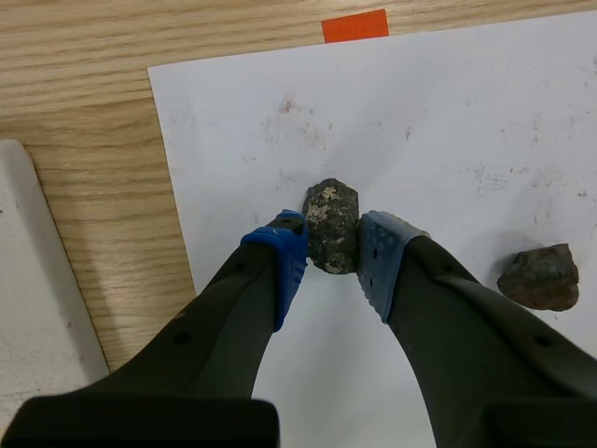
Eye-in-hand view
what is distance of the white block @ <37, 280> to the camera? 0.119 meters
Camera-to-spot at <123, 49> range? 0.112 meters
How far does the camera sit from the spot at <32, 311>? 0.122 meters
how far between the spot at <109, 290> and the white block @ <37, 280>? 0.023 meters
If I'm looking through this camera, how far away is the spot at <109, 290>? 0.134 meters
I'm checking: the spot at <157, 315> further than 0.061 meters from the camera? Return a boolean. true
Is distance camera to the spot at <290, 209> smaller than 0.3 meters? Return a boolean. true
